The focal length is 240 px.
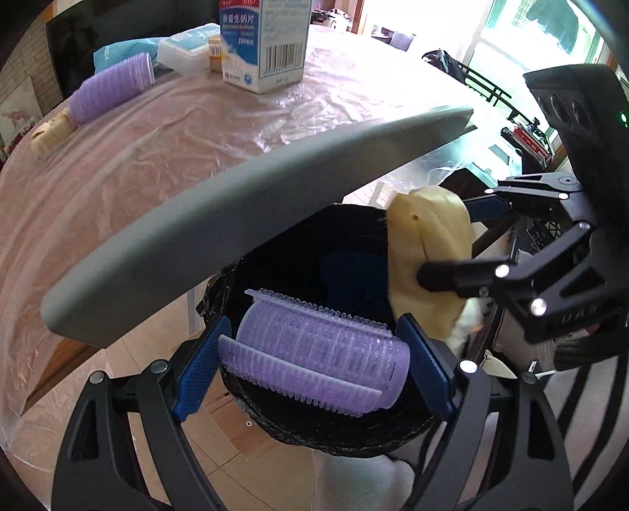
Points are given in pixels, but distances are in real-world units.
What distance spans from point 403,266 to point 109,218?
143mm

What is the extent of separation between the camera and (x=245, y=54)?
0.362 ft

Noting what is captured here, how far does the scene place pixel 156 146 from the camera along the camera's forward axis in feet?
0.326

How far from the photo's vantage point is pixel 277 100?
0.128 metres

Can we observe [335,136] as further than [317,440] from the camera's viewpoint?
No

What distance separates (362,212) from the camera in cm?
24.2

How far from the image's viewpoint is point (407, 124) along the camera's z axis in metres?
0.104

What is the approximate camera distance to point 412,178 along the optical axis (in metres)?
0.472

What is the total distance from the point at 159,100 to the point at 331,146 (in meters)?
0.151

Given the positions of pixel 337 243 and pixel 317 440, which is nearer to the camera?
pixel 317 440

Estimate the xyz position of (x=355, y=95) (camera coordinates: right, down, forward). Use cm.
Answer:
(3.2, -11.7, 14.5)

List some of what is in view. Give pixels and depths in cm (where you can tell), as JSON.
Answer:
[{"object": "white-and-blue carton", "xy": [264, 44]}, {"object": "purple hair roller", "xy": [322, 353], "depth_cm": 8.7}]

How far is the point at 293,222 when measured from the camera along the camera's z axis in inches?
4.04

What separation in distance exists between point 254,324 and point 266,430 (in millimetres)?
111

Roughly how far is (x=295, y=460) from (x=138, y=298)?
1.391 feet

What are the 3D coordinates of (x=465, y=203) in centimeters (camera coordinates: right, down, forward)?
(11.0, -3.8, 14.5)

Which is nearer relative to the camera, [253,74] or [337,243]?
[253,74]

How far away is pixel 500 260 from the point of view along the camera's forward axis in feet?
0.296
